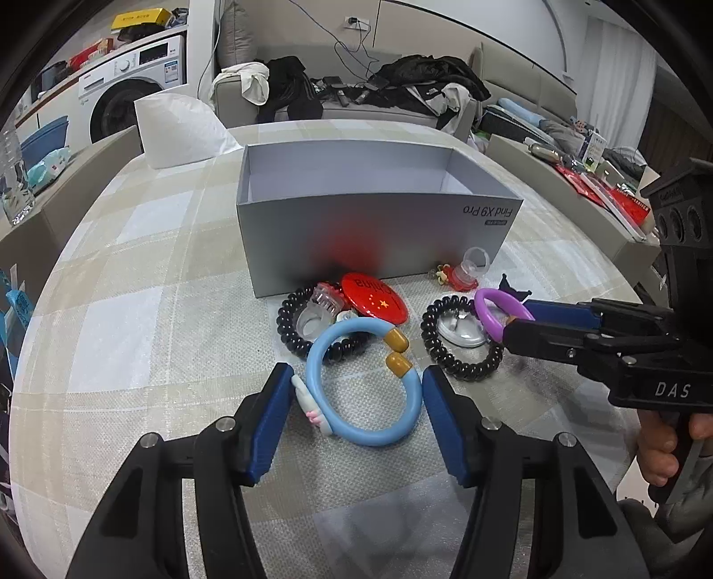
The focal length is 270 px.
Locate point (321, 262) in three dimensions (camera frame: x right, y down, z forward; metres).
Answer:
(-0.019, -0.023, 0.151)

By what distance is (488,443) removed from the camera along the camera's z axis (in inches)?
2.61

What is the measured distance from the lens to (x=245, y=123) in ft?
2.960

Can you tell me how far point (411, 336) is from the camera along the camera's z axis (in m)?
0.152

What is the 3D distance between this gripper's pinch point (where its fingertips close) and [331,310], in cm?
3.5

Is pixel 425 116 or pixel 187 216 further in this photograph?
pixel 425 116

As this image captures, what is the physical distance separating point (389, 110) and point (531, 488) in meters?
1.451

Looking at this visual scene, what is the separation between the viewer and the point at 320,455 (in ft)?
0.343

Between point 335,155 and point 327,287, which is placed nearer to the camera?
point 327,287

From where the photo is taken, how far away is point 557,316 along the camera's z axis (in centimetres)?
14.3

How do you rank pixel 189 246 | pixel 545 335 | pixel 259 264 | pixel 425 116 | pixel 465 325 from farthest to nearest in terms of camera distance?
pixel 425 116 → pixel 189 246 → pixel 465 325 → pixel 259 264 → pixel 545 335

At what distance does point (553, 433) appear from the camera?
11.5 cm

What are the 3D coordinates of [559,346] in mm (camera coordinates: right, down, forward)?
(95, 20, 102)

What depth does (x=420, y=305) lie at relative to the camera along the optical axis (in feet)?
0.548

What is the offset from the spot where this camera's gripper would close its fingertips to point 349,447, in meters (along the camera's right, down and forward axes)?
(-0.003, 0.028, -0.022)

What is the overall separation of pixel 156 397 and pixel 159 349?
0.030 metres

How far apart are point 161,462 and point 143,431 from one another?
6.6 centimetres

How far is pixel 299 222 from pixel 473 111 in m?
1.596

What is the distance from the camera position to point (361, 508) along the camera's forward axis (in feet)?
0.297

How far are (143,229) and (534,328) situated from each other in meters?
0.307

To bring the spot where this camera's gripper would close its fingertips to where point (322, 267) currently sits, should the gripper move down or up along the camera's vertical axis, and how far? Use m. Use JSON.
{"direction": "up", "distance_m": 0.055}

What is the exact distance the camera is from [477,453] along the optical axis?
0.065 meters

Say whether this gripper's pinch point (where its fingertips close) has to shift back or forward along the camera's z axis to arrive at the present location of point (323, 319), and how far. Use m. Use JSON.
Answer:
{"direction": "forward", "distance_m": 0.020}

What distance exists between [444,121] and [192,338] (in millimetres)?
1536

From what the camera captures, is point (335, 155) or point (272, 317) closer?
point (272, 317)

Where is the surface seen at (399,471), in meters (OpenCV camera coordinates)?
(0.019, 0.073, 0.103)

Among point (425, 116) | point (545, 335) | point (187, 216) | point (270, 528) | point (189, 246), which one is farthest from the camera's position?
point (425, 116)
